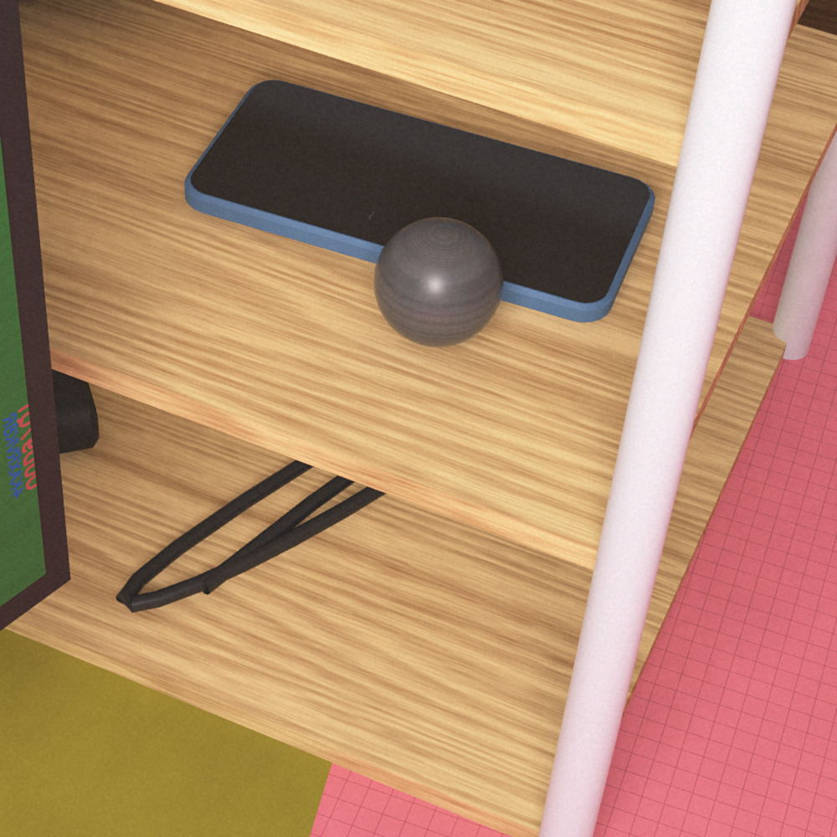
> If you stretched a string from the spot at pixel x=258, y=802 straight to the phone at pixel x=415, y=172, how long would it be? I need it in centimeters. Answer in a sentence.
A straight line from the spot at pixel x=258, y=802 to the phone at pixel x=415, y=172 would be 22.1 centimetres long.
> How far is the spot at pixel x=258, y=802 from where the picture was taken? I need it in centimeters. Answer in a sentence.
The range from the camera to the spot at pixel x=258, y=802 is 67.6 centimetres.
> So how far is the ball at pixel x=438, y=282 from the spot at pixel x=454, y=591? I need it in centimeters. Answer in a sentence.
From the ball at pixel x=438, y=282 to the spot at pixel x=454, y=591 it is 18.4 centimetres.
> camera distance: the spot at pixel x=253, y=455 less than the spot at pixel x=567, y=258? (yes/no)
No.
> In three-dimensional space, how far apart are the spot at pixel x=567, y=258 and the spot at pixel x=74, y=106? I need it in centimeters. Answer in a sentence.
The 3D distance between the spot at pixel x=567, y=258 and the spot at pixel x=74, y=106 comes to 18.3 centimetres.
